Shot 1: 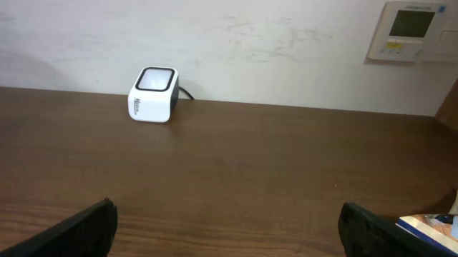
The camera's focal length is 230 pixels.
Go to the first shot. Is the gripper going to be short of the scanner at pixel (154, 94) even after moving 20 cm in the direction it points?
Yep.
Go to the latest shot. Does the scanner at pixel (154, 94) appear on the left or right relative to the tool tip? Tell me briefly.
Left!
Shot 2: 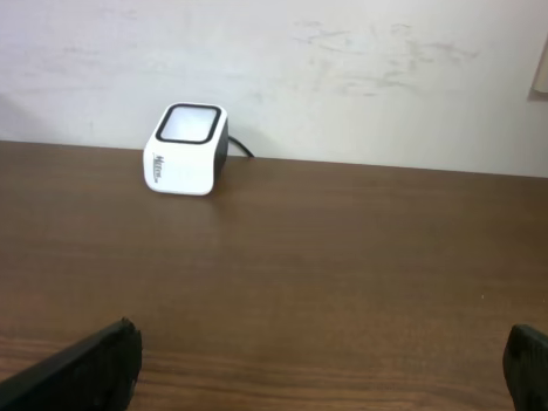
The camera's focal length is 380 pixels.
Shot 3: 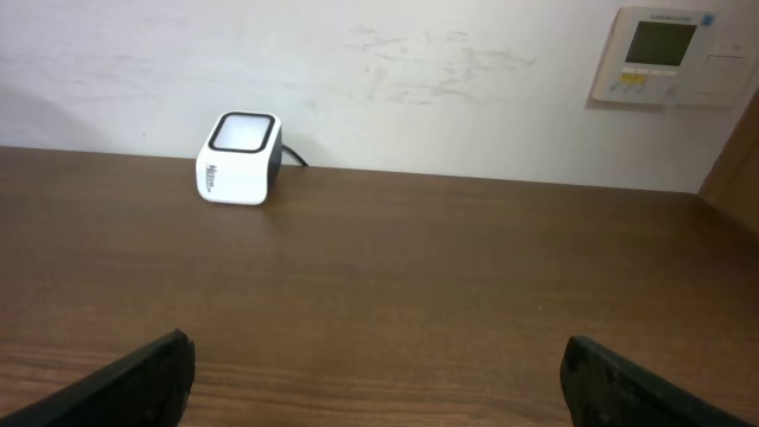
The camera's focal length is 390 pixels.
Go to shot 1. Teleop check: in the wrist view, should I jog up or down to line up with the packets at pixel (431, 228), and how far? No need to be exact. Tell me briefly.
Jog 12 cm down.
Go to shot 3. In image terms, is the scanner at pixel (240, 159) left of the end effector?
Yep.
